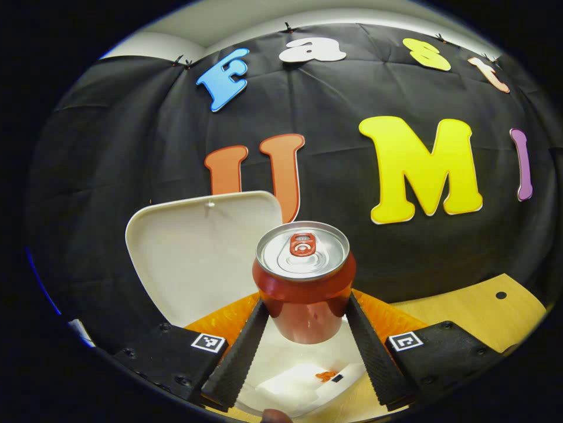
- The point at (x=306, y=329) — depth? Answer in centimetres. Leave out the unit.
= 10.2
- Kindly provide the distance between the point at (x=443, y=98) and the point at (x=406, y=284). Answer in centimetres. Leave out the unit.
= 63.2
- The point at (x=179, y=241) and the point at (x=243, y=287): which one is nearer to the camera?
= point at (x=179, y=241)
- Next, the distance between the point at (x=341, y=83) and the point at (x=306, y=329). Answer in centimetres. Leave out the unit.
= 59.2
